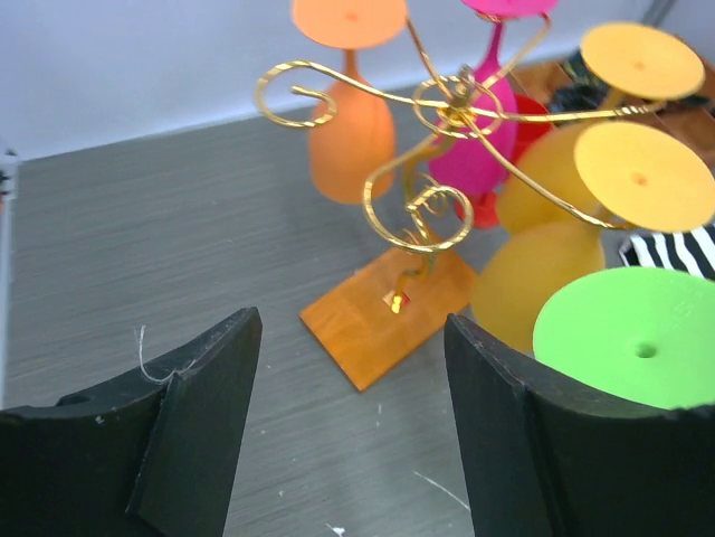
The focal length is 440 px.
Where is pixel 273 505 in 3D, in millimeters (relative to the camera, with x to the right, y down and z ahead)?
(-87, 241, 447)

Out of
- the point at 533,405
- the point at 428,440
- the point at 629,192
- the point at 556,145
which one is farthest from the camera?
the point at 428,440

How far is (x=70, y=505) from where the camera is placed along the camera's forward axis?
0.188 feet

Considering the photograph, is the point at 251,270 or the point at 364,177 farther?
the point at 251,270

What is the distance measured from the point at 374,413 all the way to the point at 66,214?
50.8cm

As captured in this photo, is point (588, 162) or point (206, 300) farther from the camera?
point (206, 300)

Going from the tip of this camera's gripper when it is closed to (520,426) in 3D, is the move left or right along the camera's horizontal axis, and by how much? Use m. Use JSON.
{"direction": "right", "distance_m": 0.033}

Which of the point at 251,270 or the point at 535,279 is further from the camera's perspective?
the point at 251,270

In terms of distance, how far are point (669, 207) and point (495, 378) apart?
0.592 feet

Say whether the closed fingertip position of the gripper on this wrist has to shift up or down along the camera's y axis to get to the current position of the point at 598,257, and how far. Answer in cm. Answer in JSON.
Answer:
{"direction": "up", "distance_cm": 2.5}

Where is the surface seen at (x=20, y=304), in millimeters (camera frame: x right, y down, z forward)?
(-425, 43, 544)

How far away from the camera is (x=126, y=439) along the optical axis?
64mm

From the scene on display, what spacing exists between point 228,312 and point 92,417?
50.8 centimetres

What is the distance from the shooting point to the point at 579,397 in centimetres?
7.8

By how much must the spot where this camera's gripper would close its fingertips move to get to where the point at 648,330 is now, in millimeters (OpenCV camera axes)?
(110, 5, 11)

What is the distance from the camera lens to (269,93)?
0.71 meters

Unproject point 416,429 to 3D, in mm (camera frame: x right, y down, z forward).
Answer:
(65, 177, 488)

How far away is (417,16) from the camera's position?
69.0cm

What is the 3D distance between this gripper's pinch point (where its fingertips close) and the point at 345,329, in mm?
375

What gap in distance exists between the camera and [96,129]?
669mm

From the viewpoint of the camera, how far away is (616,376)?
0.15 m

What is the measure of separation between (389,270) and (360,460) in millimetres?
227

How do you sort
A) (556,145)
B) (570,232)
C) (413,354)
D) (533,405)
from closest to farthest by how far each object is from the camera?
(533,405), (570,232), (556,145), (413,354)

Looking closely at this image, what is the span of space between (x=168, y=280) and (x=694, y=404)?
0.56 m

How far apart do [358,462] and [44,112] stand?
0.64 metres

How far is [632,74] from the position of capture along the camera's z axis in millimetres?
267

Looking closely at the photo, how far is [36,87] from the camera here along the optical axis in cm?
59.2
